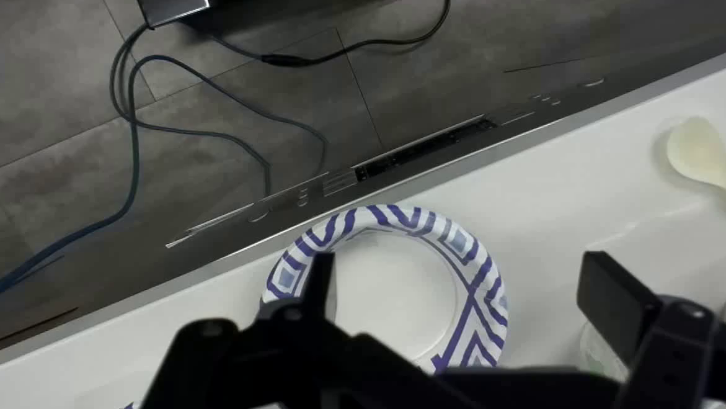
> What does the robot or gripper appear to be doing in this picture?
It seems to be handling or approaching a patterned paper plate, perhaps to set or clear a table.
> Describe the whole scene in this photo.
A black gripper is seen from above over a white surface, with a white paper plate that has a blue-purple patterned rim. A pale, rounded spoon-like object lies at the right edge. Beyond the surface's edge, dark cables run across a grey tiled floor.
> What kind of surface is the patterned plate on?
A smooth white tabletop
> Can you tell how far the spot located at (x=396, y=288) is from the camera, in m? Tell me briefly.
Close to 0.304 m.
